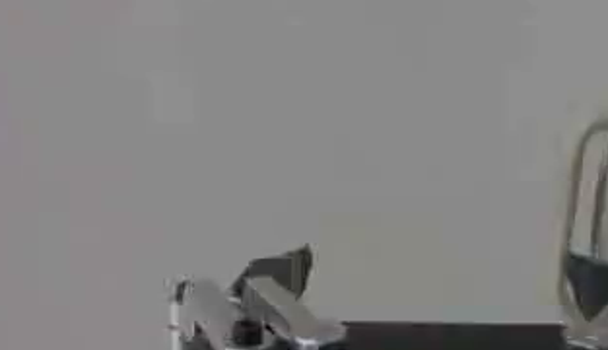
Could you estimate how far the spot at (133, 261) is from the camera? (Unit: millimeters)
652
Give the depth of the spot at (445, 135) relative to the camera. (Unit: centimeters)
59
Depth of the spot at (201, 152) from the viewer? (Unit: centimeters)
62
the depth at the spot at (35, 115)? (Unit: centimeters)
64
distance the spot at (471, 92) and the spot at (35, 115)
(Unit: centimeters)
41
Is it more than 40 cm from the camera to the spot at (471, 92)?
Yep
